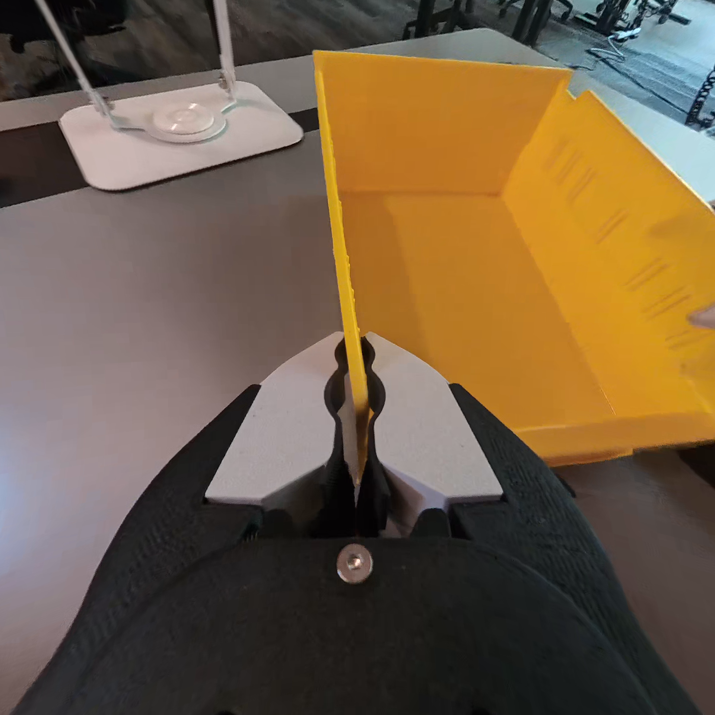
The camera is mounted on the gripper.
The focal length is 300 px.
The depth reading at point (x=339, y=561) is 5.0 centimetres.
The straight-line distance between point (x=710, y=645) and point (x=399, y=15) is 399.3 centimetres.
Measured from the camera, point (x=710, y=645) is 15.8 centimetres away.
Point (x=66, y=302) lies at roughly 22.4 centimetres from the camera.
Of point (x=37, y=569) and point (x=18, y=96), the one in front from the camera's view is point (x=37, y=569).
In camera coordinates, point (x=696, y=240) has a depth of 17.1 centimetres.
